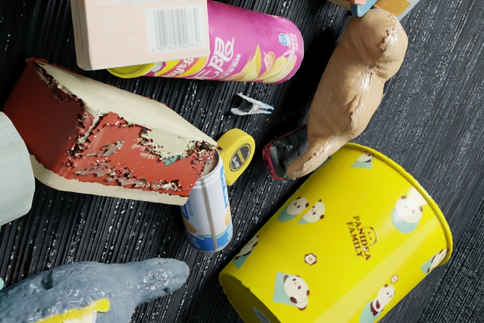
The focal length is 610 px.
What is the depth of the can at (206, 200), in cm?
65.0
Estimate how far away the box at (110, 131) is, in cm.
46.7
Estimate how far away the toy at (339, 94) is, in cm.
73.1
